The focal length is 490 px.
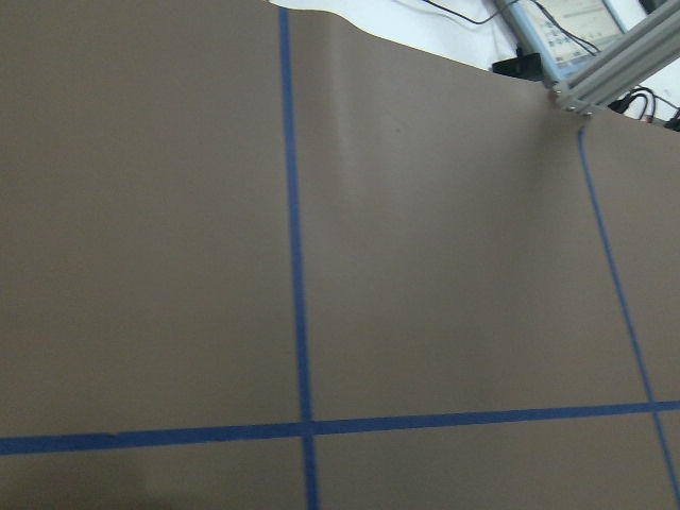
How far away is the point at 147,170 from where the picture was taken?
0.383 metres

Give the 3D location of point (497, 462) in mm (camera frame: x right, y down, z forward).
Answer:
(137, 179, 431)

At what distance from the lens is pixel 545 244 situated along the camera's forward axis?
54.7cm

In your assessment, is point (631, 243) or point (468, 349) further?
point (631, 243)

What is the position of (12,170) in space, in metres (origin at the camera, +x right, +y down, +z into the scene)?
(-0.228, -0.061, 0.342)

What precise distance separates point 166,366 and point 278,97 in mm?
260

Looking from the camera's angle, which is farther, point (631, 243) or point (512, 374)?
point (631, 243)

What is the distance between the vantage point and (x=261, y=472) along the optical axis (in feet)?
1.142

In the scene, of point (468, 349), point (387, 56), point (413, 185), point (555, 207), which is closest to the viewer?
point (468, 349)

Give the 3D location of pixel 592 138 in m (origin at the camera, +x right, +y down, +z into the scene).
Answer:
(0.332, -0.157, 0.651)

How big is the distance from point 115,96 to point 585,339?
1.666 feet

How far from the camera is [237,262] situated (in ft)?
1.279

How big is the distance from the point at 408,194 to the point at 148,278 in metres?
0.255

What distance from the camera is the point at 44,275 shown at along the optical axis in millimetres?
330

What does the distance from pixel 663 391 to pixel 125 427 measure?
55.2 cm

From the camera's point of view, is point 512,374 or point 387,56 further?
point 387,56

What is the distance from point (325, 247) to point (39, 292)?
214 mm

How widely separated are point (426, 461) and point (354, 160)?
0.274 m

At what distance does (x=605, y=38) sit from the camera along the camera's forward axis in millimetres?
906

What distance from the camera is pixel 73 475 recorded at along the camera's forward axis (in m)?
0.302

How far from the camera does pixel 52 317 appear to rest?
32.5 cm

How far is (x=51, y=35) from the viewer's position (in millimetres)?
384

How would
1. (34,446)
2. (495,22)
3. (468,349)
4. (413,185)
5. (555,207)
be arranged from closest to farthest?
(34,446)
(468,349)
(413,185)
(555,207)
(495,22)
